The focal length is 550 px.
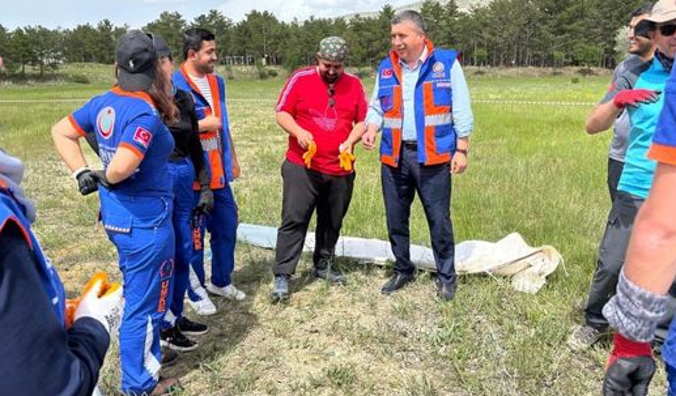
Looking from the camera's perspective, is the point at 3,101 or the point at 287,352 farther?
the point at 3,101

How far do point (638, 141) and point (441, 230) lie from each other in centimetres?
154

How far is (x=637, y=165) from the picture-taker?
3359mm

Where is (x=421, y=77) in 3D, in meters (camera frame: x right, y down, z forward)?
(0.63, -0.92, 4.24)

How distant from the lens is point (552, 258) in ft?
15.1

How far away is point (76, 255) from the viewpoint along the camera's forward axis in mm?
5578

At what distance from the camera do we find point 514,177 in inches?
336

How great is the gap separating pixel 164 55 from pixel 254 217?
3.38 m

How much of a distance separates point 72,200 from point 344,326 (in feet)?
18.6

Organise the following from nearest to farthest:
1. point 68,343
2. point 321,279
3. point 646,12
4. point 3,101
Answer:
point 68,343
point 646,12
point 321,279
point 3,101

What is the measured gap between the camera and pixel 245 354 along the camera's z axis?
3.70 m

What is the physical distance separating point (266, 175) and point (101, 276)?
8.12 m

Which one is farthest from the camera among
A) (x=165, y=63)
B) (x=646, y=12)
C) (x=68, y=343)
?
(x=646, y=12)

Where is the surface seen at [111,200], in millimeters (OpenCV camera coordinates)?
(-1210, 14, 2910)

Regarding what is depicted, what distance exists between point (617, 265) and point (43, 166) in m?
10.5

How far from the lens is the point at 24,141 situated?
14.2 metres

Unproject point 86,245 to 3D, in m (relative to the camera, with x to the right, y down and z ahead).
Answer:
(-2.73, 0.51, 5.90)

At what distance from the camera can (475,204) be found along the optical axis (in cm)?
688

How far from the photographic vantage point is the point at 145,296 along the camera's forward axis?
3023 mm

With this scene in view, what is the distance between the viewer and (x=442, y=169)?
434cm

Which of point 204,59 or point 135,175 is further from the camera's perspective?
point 204,59

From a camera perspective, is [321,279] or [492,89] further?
[492,89]

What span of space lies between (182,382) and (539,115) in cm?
1654
